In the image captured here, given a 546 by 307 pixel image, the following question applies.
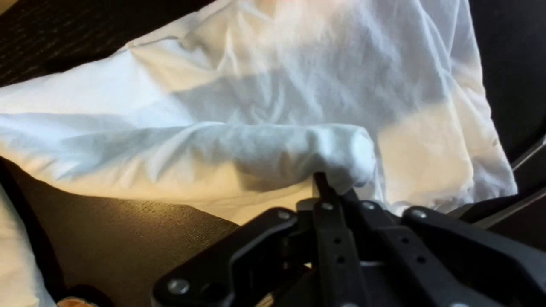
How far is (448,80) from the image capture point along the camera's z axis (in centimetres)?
26.8

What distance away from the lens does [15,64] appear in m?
0.243

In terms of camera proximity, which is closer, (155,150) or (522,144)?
(155,150)

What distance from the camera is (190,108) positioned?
0.831ft

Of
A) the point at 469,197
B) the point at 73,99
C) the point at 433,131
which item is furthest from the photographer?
the point at 469,197

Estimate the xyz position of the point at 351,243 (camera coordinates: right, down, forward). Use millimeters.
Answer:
(24, 27, 97)

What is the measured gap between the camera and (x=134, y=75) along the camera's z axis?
239 millimetres

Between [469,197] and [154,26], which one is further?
[469,197]

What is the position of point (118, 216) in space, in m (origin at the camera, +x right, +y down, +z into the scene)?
(-0.142, 0.056, 0.286)

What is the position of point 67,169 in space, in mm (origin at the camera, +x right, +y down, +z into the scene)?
(-116, 8, 175)

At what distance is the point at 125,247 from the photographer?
0.296 metres

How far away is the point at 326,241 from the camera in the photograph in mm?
97

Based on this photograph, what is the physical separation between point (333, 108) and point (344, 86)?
0.066 ft

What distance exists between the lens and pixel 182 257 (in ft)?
0.999

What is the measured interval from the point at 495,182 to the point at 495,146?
0.118 feet

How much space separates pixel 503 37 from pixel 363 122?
14.8 cm

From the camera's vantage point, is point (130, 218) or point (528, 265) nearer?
point (528, 265)

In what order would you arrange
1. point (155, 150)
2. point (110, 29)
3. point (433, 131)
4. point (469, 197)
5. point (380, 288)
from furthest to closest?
point (469, 197) > point (433, 131) > point (110, 29) > point (155, 150) > point (380, 288)

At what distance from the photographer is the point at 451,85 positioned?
270mm

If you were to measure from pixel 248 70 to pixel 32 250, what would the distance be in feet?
0.800

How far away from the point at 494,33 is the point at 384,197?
0.173 meters

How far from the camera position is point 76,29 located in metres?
0.241
